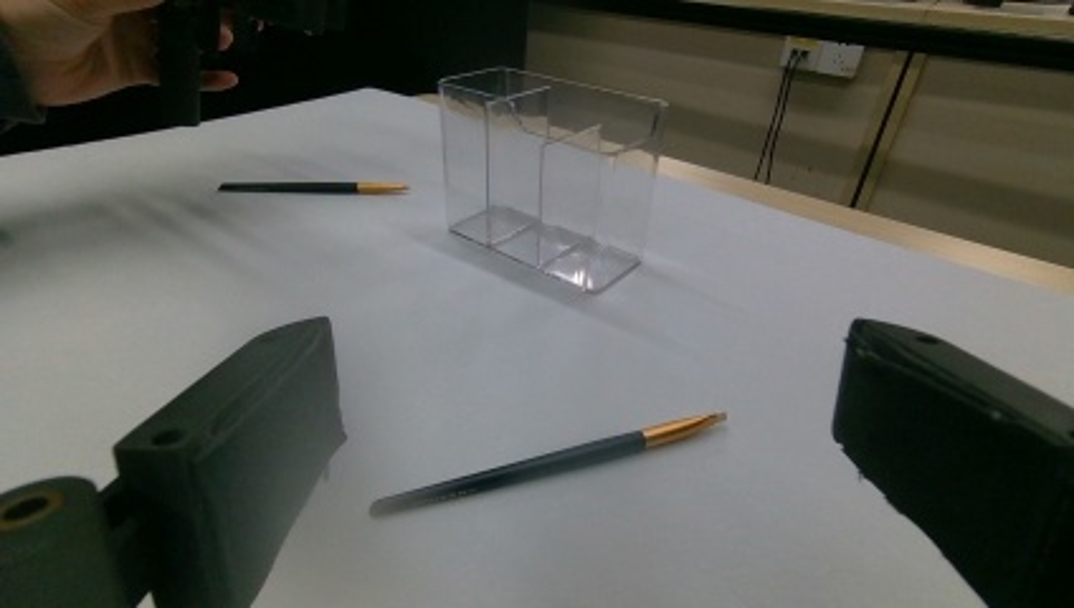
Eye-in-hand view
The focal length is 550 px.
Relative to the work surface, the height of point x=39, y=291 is 0mm.
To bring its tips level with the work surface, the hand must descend 106mm.
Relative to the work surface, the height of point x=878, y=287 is 0mm.
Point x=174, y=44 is 111mm above the work surface.
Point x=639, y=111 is 93mm above the work surface.
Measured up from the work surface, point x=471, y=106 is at 91mm.
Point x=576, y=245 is 29mm above the work surface.
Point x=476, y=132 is 77mm above the work surface.
